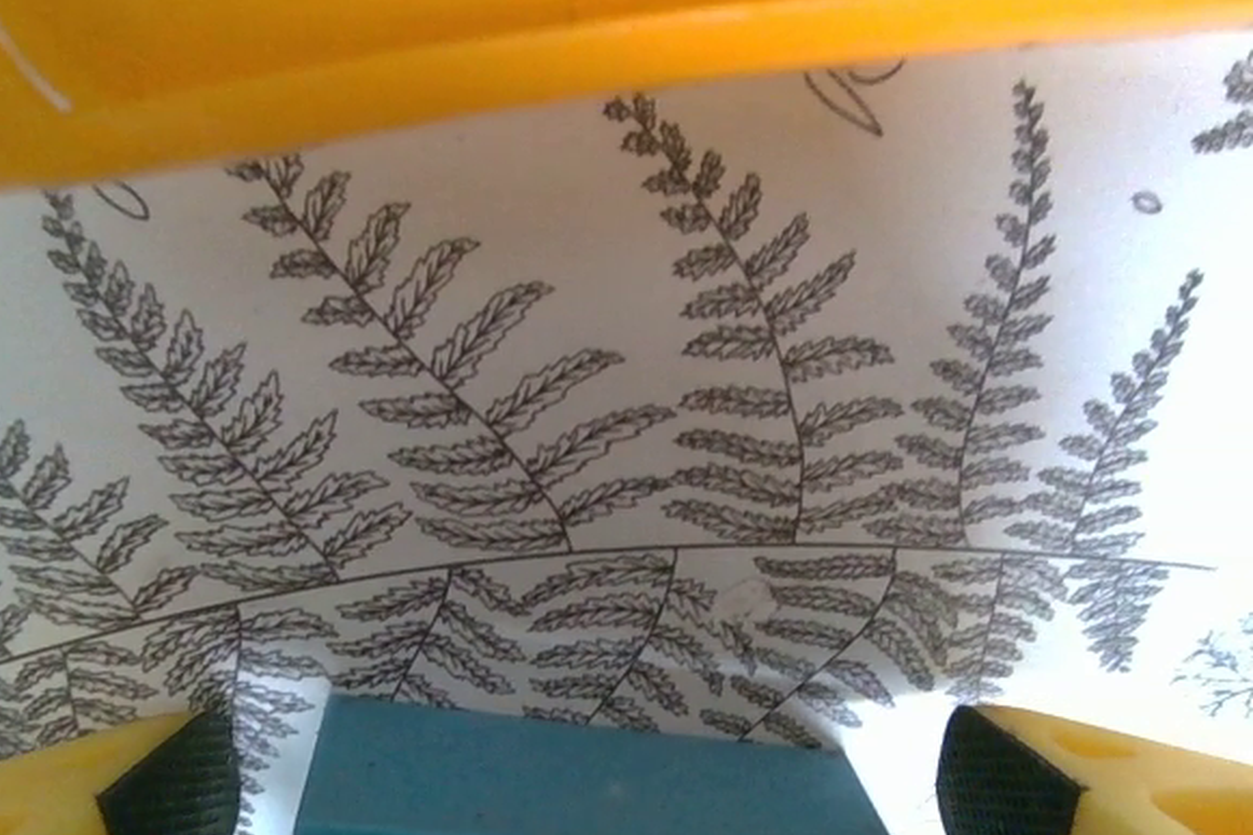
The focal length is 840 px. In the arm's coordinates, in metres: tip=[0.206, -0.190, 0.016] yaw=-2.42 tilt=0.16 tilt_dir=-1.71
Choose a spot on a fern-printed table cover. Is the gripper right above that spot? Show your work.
Fern-printed table cover: at (563, 460)
Going straight down, the gripper lands at: (586, 748)
Error right in the picture ≈ -0.001 m
Error up in the picture ≈ 0.033 m
Picture right, in the arm's axes = (cos(yaw), sin(yaw)) = (cos(-2.42), sin(-2.42)) = (-0.751, -0.661)
Picture up, in the arm's axes = (-sin(yaw), cos(yaw)) = (0.661, -0.751)
Move = error right × picture right + error up × picture up = -0.001 × (-0.751, -0.661) + 0.033 × (0.661, -0.751) = (0.023, -0.024) m
Goal = tip + move = (0.206, -0.190) + (0.023, -0.024) = (0.229, -0.214) m
Distance to move = √(0.023² + (-0.024)²) = 0.033 m
Lined up (within 0.02 m)? 0.033 ≥ 0.02, so no
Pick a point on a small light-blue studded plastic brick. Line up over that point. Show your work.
Small light-blue studded plastic brick: at (596, 829)
Going straight down, the gripper lands at: (586, 748)
Error right in the picture ≈ 0.000 m
Error up in the picture ≈ -0.004 m
Picture right, in the arm's axes = (cos(yaw), sin(yaw)) = (cos(-2.42), sin(-2.42)) = (-0.751, -0.661)
Picture up, in the arm's axes = (-sin(yaw), cos(yaw)) = (0.661, -0.751)
Move = error right × picture right + error up × picture up = 0.000 × (-0.751, -0.661) + (-0.004) × (0.661, -0.751) = (-0.003, 0.003) m
Goal = tip + move = (0.206, -0.190) + (-0.003, 0.003) = (0.203, -0.187) m
Distance to move = √((-0.003)² + 0.003²) = 0.004 m
Lined up to begin with (within 0.02 m)? 0.004 < 0.02, so yes
